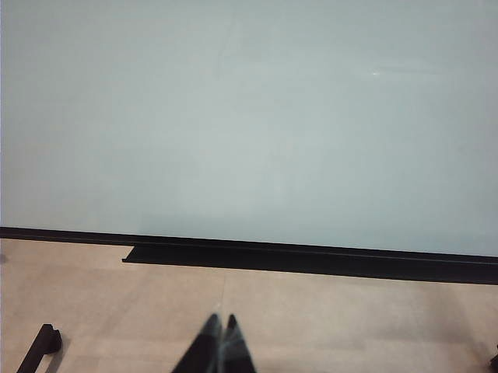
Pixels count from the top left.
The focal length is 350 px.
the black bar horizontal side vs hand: left
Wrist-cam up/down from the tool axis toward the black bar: down
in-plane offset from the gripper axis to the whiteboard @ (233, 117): 0.03 metres to the left / 0.08 metres down
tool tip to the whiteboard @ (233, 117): 0.43 metres
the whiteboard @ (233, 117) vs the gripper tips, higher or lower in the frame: higher
